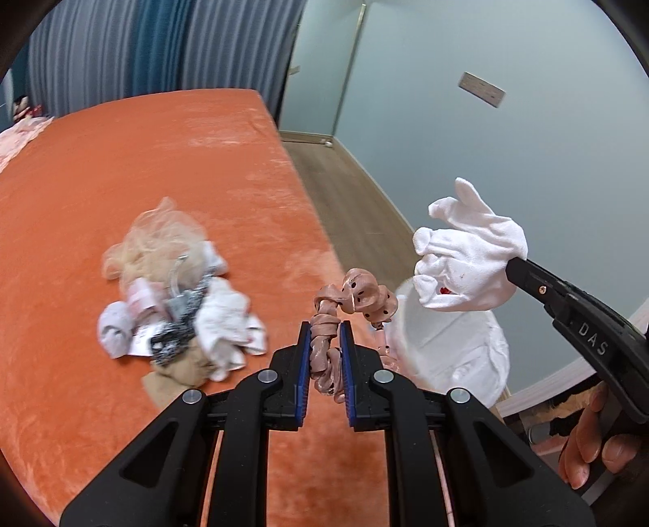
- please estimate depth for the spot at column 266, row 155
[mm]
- Its depth is about 608 mm.
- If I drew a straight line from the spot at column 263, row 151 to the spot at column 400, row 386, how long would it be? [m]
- About 0.671 m apart.
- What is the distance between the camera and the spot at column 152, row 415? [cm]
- 19.0 cm.
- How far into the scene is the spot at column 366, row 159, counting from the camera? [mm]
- That's 1625 mm.
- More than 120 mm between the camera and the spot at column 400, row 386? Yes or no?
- No
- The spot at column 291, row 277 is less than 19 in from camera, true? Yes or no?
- Yes
